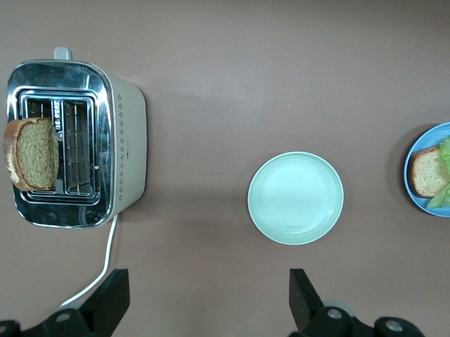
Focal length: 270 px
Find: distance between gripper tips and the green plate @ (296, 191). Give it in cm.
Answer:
Estimated at 44.5 centimetres.
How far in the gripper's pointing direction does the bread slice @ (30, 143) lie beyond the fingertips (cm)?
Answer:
Looks like 21.4 centimetres.
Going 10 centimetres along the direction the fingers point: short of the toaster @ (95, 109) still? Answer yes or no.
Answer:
yes
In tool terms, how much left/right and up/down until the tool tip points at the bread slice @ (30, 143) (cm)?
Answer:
Approximately 26.0 centimetres left and 8.2 centimetres up.
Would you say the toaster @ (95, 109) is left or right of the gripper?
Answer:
left
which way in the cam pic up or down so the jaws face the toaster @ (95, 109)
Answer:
Looks like up.
